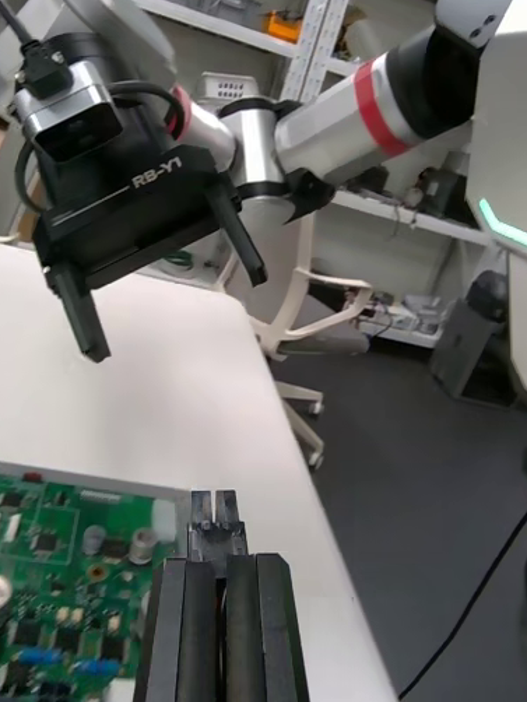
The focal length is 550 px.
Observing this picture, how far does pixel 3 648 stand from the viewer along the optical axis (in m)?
0.217

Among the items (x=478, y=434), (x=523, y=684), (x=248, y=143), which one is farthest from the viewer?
(x=478, y=434)

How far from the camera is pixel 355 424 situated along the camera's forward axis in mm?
2723

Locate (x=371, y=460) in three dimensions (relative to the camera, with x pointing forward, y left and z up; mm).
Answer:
(2446, -468, -478)

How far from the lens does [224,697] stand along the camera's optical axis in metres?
0.084

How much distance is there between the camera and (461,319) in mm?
3598

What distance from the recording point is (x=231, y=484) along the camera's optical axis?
618 mm

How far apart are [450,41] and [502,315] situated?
3.199 meters

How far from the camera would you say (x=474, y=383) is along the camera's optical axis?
358.3cm

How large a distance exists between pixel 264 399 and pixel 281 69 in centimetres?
230.7

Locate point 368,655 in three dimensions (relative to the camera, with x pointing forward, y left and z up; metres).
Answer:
(0.470, -0.087, -0.254)

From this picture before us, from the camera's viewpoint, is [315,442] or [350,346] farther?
[315,442]

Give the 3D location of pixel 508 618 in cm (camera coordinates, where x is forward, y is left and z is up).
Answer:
(181.2, -77.8, -85.4)

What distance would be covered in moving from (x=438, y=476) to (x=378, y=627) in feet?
3.287

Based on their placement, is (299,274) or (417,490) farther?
(417,490)

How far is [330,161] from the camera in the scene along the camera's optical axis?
54.1 cm

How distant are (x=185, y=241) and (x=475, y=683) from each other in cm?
168.2

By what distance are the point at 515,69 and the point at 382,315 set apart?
3468mm

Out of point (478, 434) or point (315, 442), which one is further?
point (478, 434)

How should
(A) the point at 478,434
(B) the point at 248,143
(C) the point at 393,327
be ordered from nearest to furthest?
(B) the point at 248,143 → (A) the point at 478,434 → (C) the point at 393,327

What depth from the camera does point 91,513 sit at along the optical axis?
29.7 cm

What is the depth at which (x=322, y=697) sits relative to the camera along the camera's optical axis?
0.424 metres

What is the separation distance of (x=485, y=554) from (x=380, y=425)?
831mm
